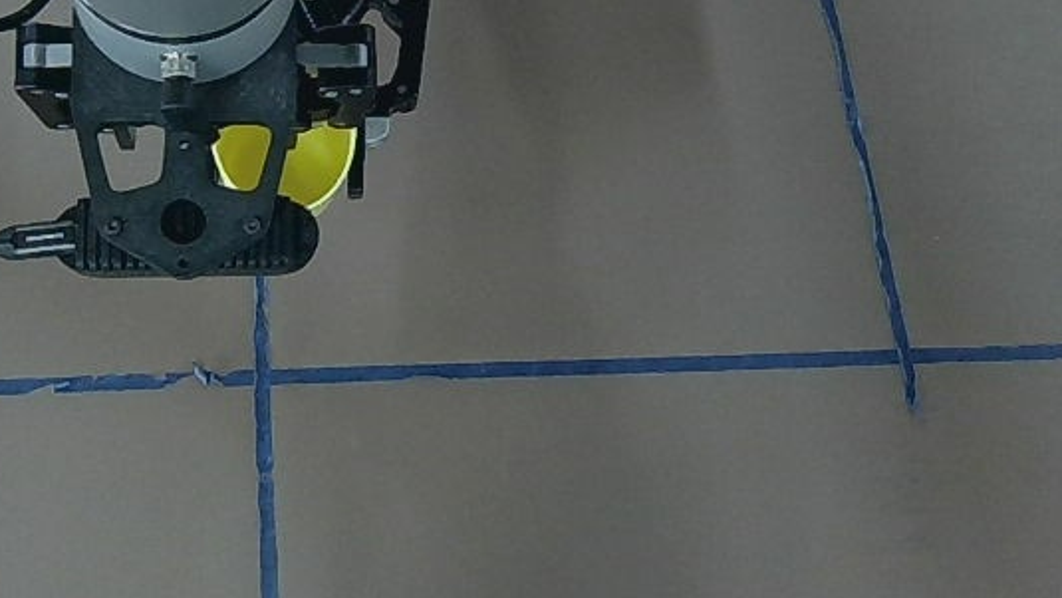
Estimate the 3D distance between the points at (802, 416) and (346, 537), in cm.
29.0
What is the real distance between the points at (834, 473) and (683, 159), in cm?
22.1
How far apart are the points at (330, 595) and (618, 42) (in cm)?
42.1
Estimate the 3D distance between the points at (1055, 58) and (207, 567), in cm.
67.3
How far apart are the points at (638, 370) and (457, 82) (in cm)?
22.8
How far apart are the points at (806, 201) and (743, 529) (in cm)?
22.3
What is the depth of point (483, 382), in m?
0.839
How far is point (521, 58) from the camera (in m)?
0.932
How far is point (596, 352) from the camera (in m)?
0.851
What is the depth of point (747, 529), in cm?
80.9
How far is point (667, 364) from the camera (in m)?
0.847
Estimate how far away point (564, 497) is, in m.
0.811
